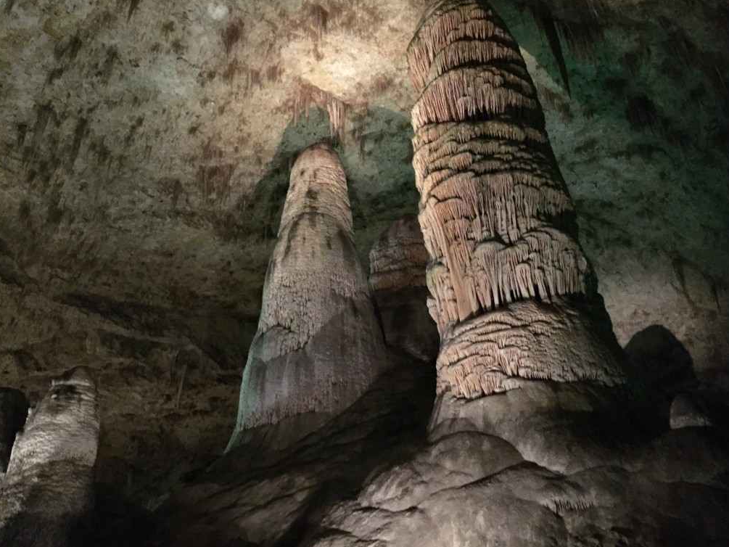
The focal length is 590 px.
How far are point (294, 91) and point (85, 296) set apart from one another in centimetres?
603

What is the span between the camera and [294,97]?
938 cm

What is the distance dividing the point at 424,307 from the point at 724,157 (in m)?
5.44

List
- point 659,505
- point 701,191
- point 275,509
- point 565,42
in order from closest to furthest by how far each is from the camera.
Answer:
1. point 659,505
2. point 275,509
3. point 565,42
4. point 701,191

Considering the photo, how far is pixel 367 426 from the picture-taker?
19.1 ft

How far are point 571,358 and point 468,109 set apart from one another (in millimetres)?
2735

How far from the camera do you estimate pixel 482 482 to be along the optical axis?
11.9ft

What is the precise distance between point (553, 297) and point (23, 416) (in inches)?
224

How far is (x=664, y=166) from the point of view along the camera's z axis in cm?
993

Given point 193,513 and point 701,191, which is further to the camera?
point 701,191

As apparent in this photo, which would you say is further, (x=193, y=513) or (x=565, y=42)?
(x=565, y=42)

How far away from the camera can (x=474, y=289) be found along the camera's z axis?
4930 mm

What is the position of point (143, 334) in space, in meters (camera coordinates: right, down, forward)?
(-4.52, 1.24, 12.07)

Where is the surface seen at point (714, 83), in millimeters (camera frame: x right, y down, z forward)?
(5088, -2765, 8509)

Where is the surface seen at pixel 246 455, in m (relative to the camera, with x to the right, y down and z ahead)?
(-1.27, 1.95, 6.29)

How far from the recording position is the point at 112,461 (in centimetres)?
1119

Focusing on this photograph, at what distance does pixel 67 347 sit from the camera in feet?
37.0

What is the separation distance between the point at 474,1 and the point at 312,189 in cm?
323

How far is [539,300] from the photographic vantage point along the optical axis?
4.67 m

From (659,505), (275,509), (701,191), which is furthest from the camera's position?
(701,191)

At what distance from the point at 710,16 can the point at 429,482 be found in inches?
291

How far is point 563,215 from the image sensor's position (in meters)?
5.19

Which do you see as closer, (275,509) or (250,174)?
(275,509)
